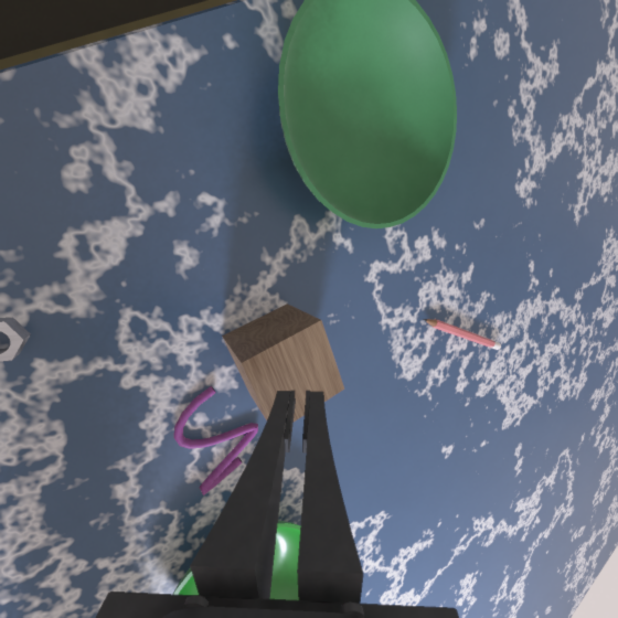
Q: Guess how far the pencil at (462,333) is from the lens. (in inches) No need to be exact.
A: 12 in
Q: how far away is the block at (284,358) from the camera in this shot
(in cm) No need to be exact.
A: 17 cm
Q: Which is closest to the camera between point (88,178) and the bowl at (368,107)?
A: point (88,178)
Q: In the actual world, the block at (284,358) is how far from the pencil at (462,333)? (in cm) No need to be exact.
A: 22 cm
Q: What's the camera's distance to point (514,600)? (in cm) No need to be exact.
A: 54 cm
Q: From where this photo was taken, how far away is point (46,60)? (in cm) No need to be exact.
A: 14 cm
